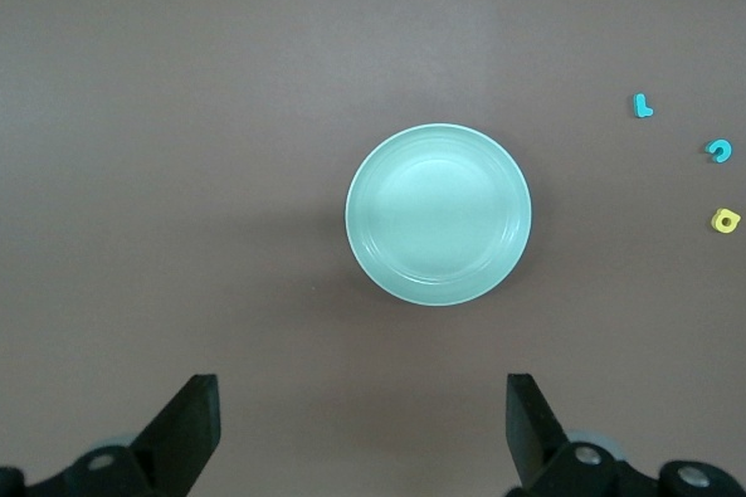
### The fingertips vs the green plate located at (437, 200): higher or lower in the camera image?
lower

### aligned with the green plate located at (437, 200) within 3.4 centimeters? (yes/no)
no

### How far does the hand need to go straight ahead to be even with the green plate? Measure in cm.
~37.9 centimeters

